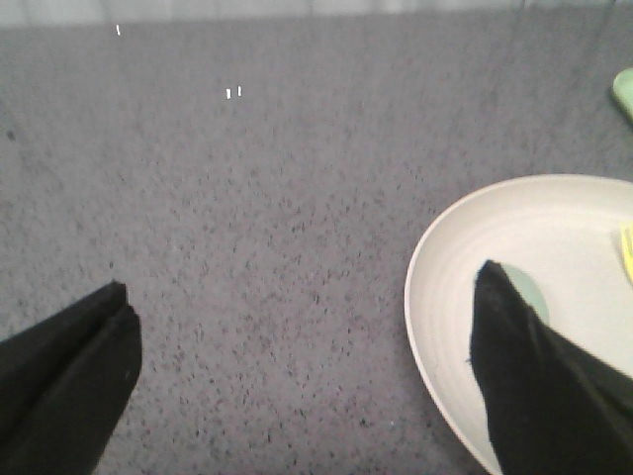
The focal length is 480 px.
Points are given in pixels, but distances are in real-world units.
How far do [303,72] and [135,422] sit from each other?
0.360 metres

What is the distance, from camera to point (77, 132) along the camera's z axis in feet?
1.461

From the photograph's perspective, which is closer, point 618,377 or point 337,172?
point 618,377

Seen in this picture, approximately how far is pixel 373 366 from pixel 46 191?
0.293 metres

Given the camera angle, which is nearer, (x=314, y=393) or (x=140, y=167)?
(x=314, y=393)

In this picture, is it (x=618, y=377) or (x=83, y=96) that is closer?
(x=618, y=377)

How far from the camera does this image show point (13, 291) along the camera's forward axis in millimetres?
323

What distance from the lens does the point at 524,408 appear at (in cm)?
8.4

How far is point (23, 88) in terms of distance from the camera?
19.87 inches

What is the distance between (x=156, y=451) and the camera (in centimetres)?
25.0

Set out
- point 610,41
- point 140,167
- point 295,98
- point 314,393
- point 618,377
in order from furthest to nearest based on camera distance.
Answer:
point 610,41, point 295,98, point 140,167, point 314,393, point 618,377

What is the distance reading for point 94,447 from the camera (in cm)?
8.2

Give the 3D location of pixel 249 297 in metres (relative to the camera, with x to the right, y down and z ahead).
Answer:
(-0.044, 0.053, 0.312)

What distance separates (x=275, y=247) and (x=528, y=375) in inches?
10.41

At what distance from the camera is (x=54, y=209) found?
0.377m

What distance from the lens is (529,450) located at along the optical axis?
0.082 metres

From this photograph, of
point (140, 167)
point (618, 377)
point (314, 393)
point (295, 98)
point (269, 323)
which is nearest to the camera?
point (618, 377)

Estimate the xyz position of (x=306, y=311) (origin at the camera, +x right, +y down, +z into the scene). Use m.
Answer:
(-0.007, 0.060, 0.303)

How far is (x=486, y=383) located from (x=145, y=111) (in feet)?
1.433

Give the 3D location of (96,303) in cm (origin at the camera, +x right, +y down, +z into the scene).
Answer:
(-3.9, 1.5, 8.5)

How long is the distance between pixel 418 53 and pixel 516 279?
1.001 feet

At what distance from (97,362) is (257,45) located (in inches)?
20.25

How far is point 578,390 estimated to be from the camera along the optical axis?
71mm
